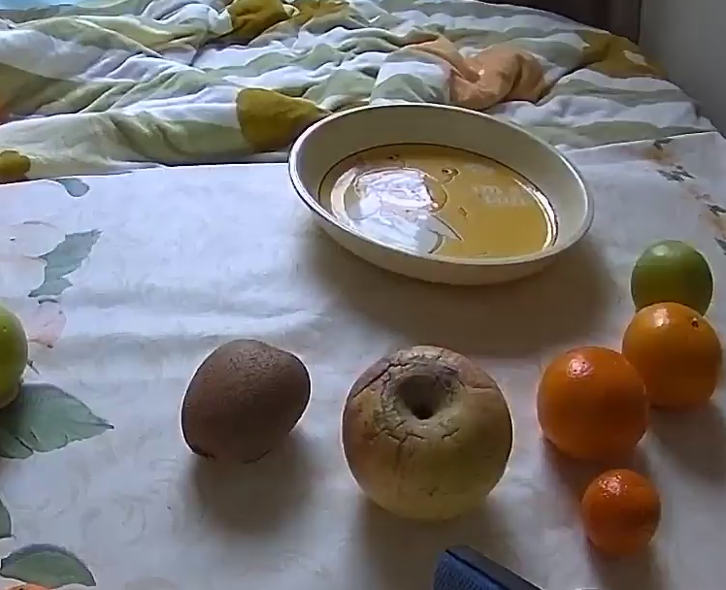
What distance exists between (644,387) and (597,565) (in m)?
0.10

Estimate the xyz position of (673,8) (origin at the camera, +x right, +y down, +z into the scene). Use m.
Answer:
(0.676, -0.607, 1.346)

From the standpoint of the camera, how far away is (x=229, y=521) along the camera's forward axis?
11.62 inches

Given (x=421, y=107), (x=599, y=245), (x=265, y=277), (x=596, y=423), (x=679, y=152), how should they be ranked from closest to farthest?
1. (x=596, y=423)
2. (x=265, y=277)
3. (x=599, y=245)
4. (x=421, y=107)
5. (x=679, y=152)

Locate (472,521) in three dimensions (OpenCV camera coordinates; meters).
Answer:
(0.051, 0.097, 0.306)

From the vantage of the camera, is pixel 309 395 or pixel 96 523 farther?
pixel 309 395

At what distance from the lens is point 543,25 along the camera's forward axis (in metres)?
1.33

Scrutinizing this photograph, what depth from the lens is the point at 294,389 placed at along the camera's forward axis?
31.6 cm

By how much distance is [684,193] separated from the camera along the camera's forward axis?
0.55 metres

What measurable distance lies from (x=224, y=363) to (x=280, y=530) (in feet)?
0.25

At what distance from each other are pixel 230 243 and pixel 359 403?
189mm

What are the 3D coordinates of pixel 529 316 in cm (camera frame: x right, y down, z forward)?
(9.7, 1.1, 41.4)

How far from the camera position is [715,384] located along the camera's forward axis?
35.4 cm

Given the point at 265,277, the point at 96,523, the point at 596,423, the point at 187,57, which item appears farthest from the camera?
the point at 187,57

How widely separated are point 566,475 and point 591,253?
187 millimetres

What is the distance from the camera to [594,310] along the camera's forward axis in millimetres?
424

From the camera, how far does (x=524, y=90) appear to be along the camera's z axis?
1084mm

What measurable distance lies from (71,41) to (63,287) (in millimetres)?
741

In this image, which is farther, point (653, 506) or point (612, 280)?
point (612, 280)

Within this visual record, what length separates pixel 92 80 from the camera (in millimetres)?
972

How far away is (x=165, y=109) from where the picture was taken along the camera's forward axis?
0.89 metres

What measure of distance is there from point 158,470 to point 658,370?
0.25 m

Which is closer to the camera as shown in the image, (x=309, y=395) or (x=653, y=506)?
(x=653, y=506)
